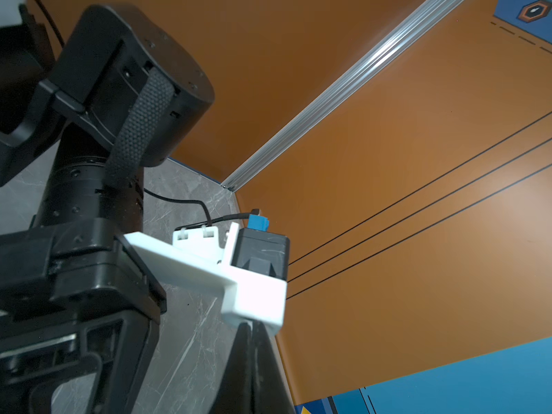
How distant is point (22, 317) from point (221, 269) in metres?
0.085

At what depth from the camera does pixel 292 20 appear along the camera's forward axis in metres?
0.517

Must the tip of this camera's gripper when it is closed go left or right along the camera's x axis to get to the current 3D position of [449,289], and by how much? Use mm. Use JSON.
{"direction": "right", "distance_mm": 329}

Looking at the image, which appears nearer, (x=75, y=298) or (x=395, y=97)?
(x=75, y=298)

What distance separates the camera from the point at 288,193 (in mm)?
725

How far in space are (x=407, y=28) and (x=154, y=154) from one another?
75.1 cm

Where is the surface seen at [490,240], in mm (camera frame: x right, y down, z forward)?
(380, 56, 463)

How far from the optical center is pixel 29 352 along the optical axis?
0.085 m

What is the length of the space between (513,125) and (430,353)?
1.409 ft

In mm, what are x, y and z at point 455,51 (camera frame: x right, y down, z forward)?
(412, -338, 578)

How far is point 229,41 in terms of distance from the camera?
492mm

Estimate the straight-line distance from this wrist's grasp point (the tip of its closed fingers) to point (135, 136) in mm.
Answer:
109

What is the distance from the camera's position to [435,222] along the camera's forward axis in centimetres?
51.2

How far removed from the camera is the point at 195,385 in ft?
1.190

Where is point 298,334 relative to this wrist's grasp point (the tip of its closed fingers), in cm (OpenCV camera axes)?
(6.4, 24.7, 49.8)

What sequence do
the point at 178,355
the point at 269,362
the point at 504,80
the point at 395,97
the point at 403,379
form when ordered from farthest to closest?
the point at 395,97 → the point at 504,80 → the point at 403,379 → the point at 178,355 → the point at 269,362

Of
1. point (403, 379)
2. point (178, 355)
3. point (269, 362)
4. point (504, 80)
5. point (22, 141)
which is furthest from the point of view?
point (504, 80)

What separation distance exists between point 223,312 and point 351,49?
0.720 m

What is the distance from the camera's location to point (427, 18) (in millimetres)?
611

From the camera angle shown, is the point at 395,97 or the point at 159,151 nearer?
the point at 159,151

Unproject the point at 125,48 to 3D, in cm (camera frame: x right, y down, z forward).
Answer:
(-7.4, -7.3, 10.5)

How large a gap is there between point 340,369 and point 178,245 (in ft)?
1.749

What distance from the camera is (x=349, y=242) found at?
0.591 metres

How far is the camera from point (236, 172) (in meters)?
0.813

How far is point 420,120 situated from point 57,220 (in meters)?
0.678

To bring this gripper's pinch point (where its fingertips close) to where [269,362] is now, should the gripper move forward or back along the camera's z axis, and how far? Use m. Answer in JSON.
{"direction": "back", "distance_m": 0.023}

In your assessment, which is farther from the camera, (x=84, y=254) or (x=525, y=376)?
(x=525, y=376)
